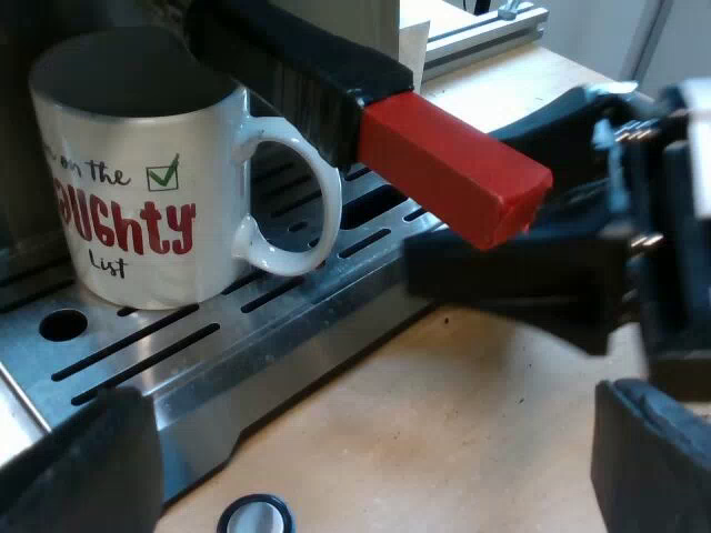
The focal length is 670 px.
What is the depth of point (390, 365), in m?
0.361
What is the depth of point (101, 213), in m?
0.260
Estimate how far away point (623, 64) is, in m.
1.287
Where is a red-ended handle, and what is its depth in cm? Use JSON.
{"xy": [482, 188], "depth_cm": 15.0}
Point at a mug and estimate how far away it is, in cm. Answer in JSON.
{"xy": [151, 136], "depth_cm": 23.7}
